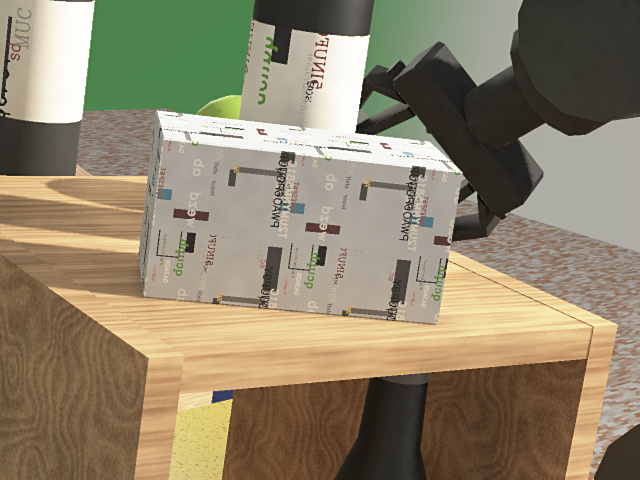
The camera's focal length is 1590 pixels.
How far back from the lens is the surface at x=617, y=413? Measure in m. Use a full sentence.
The image puts the surface at x=617, y=413 at a depth of 3.785 m.
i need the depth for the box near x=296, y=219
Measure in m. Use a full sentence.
The distance from the camera to the box near x=296, y=219 is 0.703 m.
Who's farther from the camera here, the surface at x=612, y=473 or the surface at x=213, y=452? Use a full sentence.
Of the surface at x=612, y=473 and the surface at x=213, y=452, the one sitting further away is the surface at x=213, y=452.
